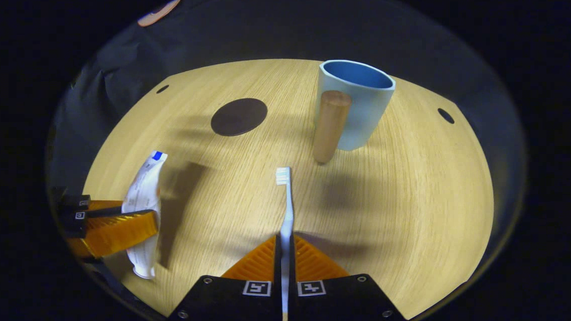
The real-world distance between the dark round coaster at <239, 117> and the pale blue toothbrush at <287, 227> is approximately 0.21 m.
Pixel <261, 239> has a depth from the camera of 0.15 m.
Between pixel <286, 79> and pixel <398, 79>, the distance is 0.33 m.
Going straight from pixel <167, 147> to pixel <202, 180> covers 0.13 m.
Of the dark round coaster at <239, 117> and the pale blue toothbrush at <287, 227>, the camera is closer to the pale blue toothbrush.
